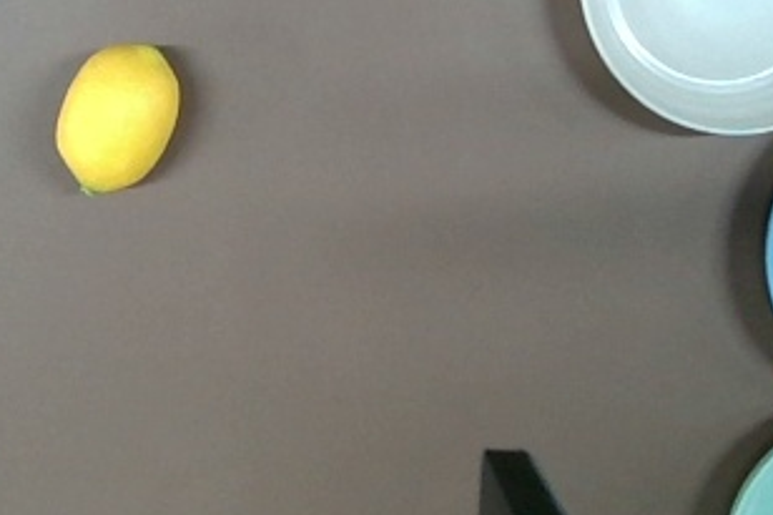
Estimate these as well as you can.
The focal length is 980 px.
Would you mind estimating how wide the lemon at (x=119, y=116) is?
My estimate is 7 cm.
